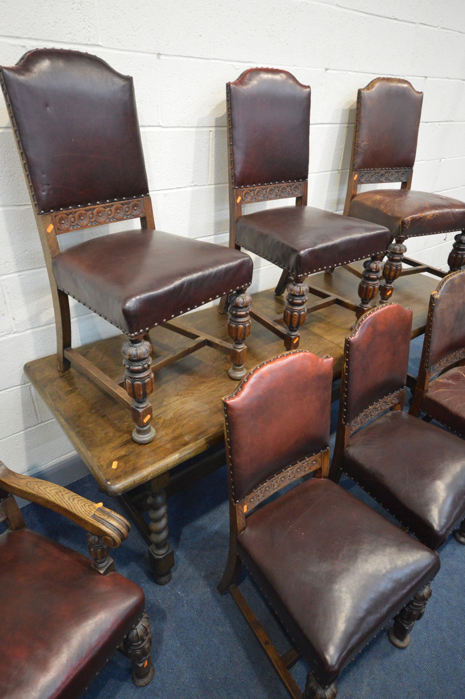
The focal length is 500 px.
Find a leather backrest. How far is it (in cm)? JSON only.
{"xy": [278, 417], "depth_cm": 121.1}
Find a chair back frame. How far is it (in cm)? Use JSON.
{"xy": [255, 189], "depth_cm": 176.3}
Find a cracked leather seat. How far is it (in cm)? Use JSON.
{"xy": [154, 279], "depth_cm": 121.3}
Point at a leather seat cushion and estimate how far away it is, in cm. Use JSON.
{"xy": [331, 570], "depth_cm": 113.0}
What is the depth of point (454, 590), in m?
1.516
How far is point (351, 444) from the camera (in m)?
1.500
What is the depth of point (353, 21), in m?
1.943
